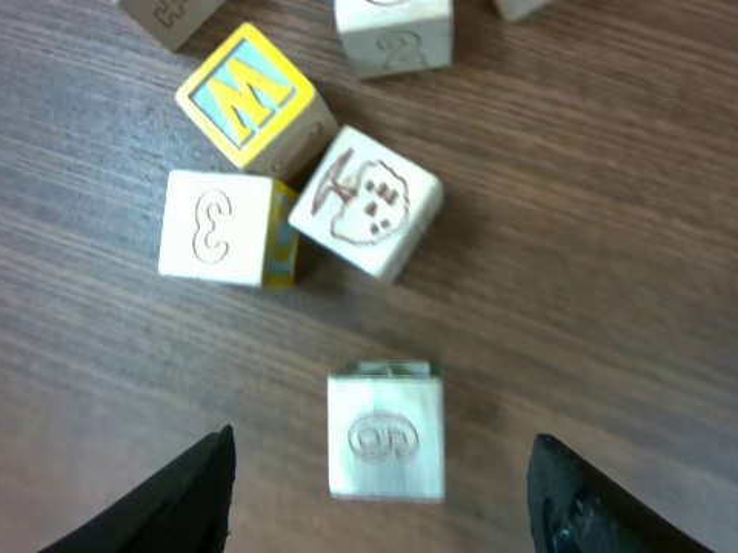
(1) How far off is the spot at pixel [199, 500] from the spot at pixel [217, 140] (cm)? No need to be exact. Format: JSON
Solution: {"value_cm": 10}
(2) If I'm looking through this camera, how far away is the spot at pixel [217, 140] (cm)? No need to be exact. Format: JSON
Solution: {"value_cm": 14}
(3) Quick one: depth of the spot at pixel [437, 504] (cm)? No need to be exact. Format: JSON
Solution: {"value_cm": 15}
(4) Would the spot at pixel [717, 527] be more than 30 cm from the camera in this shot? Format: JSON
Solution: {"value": false}
